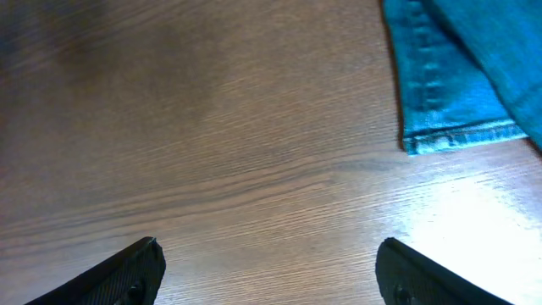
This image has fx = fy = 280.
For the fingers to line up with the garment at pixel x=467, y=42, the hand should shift 13.4 cm to the right.
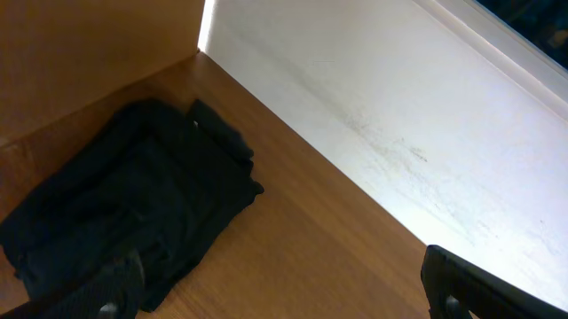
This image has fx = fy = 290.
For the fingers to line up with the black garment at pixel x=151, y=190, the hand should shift 19.7 cm to the left.
